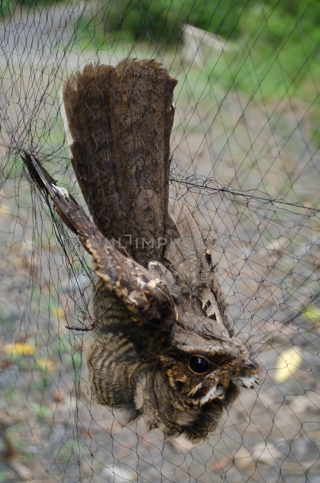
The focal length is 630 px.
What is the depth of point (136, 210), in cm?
50.3
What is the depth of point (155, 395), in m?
0.492
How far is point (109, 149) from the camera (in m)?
0.482
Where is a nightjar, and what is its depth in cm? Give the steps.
Location: (143, 258)
Opposite edges: (97, 64), (189, 438)
Span in pixels = √((189 − 97)² + (438 − 64)²) = 385 px
True span ≈ 29.2 cm
Distance = focal length × true span ÷ span in pixels = 630 × 29.2 ÷ 385 = 47.8 cm
